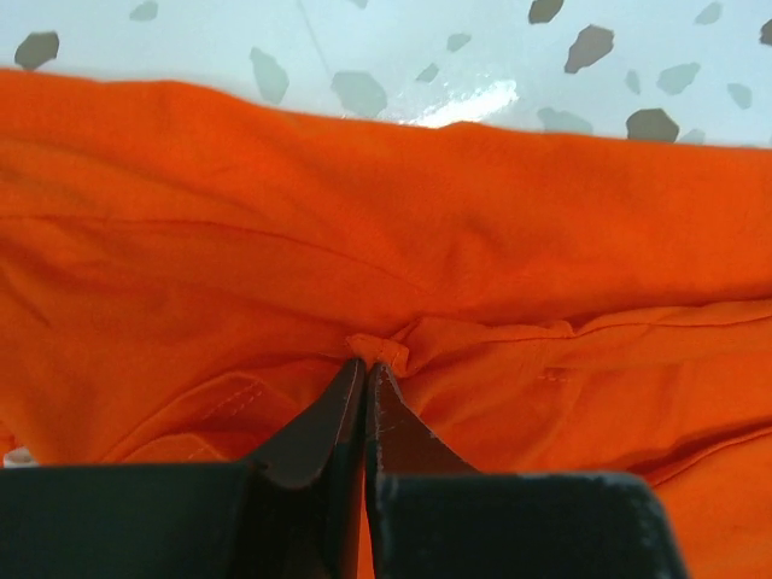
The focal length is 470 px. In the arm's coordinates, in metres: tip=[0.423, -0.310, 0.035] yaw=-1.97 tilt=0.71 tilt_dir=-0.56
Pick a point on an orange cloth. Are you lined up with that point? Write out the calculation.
Orange cloth: pixel (561, 294)
Going straight down, the gripper lands at: (363, 356)
Error right in the picture ≈ 0.074 m
Error up in the picture ≈ 0.020 m
Picture right, in the arm's axes = (cos(yaw), sin(yaw)) = (cos(-1.97), sin(-1.97)) = (-0.389, -0.921)
Picture up, in the arm's axes = (-sin(yaw), cos(yaw)) = (0.921, -0.389)
Move = error right * picture right + error up * picture up = 0.074 * (-0.389, -0.921) + 0.020 * (0.921, -0.389) = (-0.010, -0.076) m
Goal = tip + move = (0.423, -0.310) + (-0.010, -0.076) = (0.413, -0.386) m
Distance to move = sqrt((-0.010)^2 + (-0.076)^2) = 0.077 m
Lined up (within 0.02 m)? 0.077 >= 0.02, so no
